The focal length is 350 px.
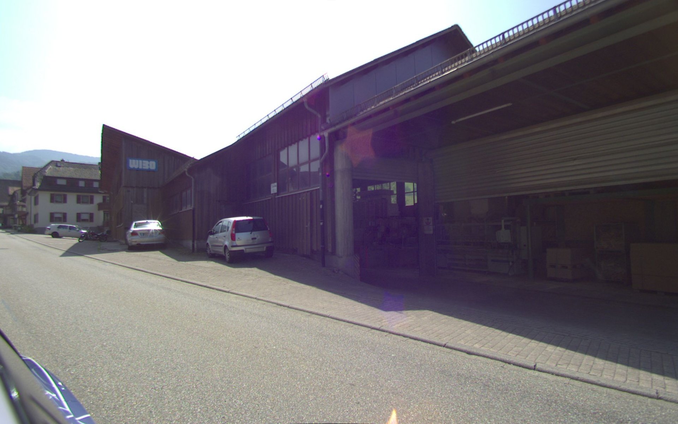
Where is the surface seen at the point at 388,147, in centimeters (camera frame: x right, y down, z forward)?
(195, -220, 1260)

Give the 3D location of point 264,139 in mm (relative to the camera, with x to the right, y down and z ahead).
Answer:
(-3010, -3005, 15367)

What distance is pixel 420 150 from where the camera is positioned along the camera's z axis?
1353 cm

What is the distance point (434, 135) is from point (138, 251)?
15720 mm

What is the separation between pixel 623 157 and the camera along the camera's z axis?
8653 mm

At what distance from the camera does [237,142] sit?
16.3 m

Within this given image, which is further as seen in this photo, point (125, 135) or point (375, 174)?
point (125, 135)

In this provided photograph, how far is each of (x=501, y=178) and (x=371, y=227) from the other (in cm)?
729

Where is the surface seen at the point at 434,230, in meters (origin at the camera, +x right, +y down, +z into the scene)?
(3.87, 0.73, 13.53)

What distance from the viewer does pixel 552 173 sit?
10035 mm

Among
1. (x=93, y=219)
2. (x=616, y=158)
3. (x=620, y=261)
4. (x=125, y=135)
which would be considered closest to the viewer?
(x=616, y=158)

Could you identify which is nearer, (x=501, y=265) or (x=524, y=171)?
(x=524, y=171)

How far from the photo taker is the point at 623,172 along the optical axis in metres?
8.68

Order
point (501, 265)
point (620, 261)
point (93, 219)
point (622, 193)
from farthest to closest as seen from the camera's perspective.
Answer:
1. point (93, 219)
2. point (501, 265)
3. point (620, 261)
4. point (622, 193)

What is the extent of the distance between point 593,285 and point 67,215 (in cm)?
6978

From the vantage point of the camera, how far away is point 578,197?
36.3 feet

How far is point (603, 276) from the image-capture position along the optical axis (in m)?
11.4

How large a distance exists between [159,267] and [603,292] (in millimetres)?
13687

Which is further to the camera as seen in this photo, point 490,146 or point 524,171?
point 490,146

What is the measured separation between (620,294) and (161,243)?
18675 mm

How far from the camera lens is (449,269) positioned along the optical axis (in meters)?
15.5

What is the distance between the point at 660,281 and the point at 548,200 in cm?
360

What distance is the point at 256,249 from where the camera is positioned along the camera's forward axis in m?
12.2
